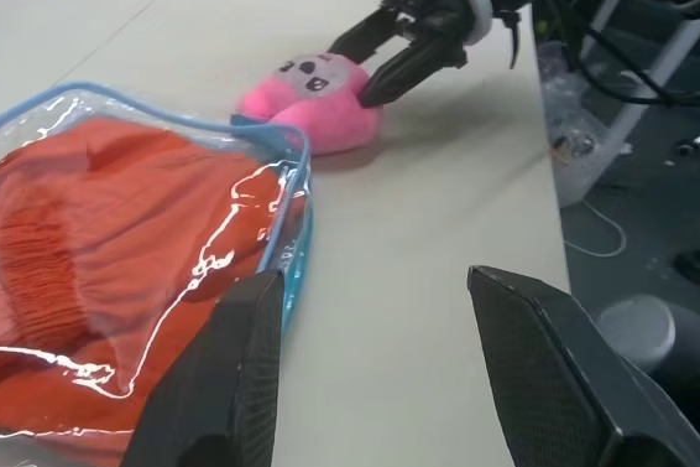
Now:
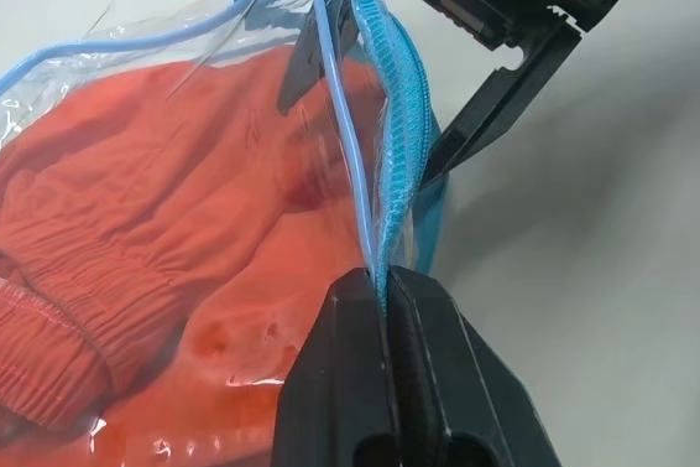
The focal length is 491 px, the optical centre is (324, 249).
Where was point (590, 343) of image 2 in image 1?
[410, 241]
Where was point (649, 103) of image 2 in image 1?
[495, 135]
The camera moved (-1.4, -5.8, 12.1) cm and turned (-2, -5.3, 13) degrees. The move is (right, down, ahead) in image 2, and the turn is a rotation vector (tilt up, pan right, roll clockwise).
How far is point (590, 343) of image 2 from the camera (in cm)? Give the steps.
Match in image 1: (410, 241)
Lens distortion: small
Corrected for the turn = (410, 241) rotated by (2, 5.3, -13) degrees = (451, 199)
Disparity in y = 199 - 343 = -144 px
Pixels from centre = 199 - 249 = -50 px
Depth = (focal length * move down - pixels from centre * move ahead) / disparity = (491 * (-5.8) - (-50) * 12.1) / (-144) = (-2847.8 - (-605)) / (-144) = -2242.8 / (-144) = 15.6 cm
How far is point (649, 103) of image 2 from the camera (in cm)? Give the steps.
Match in image 1: (495, 135)
Lens distortion: small
Corrected for the turn = (495, 135) rotated by (2, 5.3, -13) degrees = (516, 70)
Disparity in x = 516 - 649 = -133 px
Pixels from centre = 516 - 324 = 192 px
Depth = (focal length * move right - pixels from centre * move ahead) / disparity = (491 * (-1.4) - 192 * 12.1) / (-133) = (-687.4 - 2323.2) / (-133) = -3010.6 / (-133) = 22.6 cm
